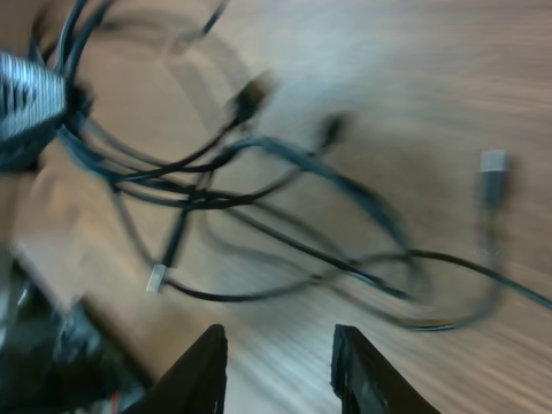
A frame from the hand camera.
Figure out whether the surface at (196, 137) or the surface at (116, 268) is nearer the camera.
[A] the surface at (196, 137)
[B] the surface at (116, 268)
A
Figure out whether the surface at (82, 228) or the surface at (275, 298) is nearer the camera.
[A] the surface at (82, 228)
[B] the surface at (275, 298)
B
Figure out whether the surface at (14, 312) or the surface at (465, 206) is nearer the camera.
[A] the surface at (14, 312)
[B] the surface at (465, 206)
B
